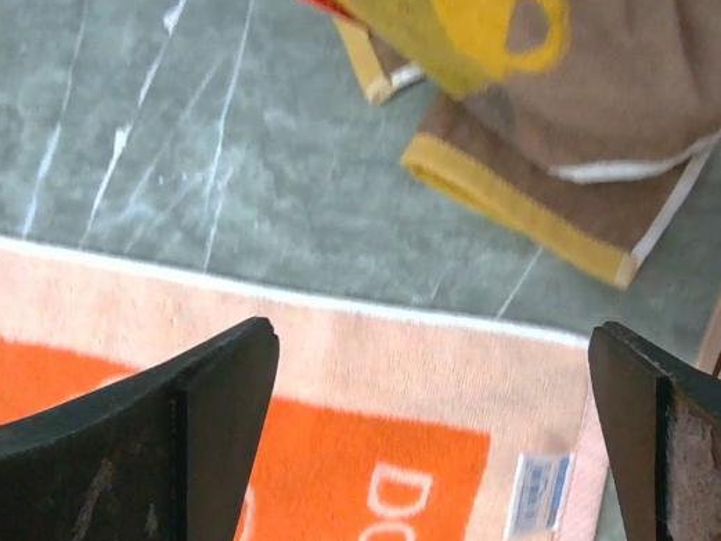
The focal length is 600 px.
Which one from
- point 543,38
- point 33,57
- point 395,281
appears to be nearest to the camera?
point 543,38

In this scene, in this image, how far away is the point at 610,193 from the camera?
0.256 m

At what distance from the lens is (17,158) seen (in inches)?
14.23

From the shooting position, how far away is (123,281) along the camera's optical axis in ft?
1.086

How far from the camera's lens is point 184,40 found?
0.344 m

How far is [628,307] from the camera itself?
258 mm

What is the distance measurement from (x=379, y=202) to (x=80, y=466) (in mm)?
233

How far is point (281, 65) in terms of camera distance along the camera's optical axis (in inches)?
12.79

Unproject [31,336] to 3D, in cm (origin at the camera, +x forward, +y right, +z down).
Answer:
(34.0, -16.8, 3.4)

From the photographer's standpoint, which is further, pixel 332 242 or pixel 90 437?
pixel 332 242

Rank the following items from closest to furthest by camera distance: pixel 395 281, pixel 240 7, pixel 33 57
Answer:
1. pixel 395 281
2. pixel 240 7
3. pixel 33 57

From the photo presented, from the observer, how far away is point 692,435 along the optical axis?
7.9 centimetres

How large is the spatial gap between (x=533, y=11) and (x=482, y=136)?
2.82 inches

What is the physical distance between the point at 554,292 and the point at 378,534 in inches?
5.35

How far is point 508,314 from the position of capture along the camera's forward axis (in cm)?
27.3

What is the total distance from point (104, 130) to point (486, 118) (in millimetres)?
210

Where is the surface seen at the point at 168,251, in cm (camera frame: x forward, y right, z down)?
(32.7, -9.7, -1.0)

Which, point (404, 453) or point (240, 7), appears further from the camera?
point (240, 7)

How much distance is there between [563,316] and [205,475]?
0.196 meters

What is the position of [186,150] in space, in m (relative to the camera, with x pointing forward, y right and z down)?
(0.333, -0.090, -0.064)

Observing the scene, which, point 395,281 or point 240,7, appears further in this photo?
point 240,7

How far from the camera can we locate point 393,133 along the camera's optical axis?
0.991 feet

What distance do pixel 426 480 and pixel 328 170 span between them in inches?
6.18
